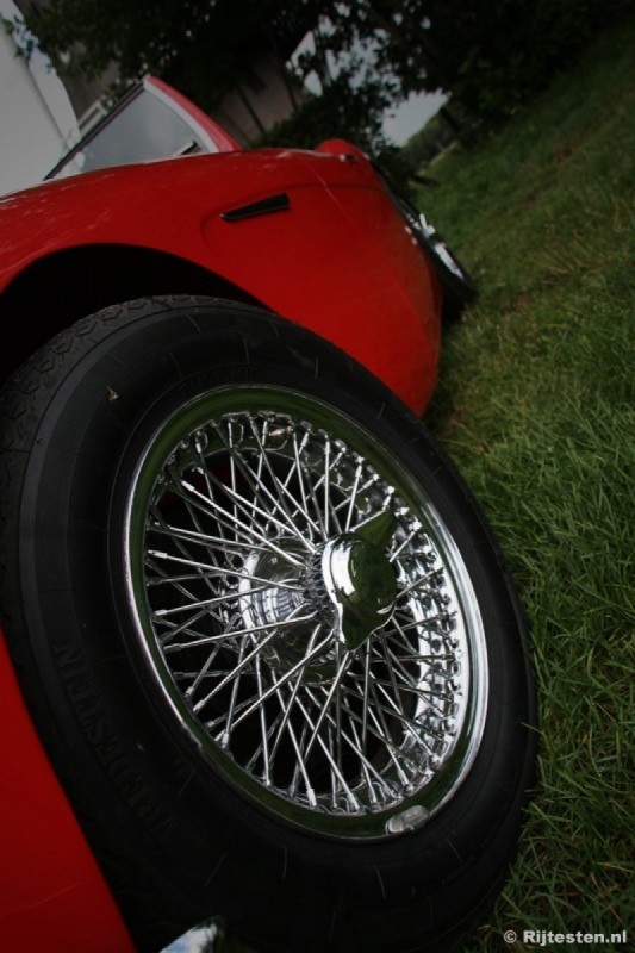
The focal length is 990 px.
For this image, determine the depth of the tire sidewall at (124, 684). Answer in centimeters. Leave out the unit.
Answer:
90.7
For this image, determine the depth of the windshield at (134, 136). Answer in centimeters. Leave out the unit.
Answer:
214.6
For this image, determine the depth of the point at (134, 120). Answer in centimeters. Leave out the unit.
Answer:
217.1
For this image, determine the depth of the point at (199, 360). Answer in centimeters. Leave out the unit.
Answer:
113.5
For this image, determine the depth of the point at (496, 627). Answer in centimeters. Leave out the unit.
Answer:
126.3
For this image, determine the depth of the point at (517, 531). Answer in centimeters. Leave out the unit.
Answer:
156.7
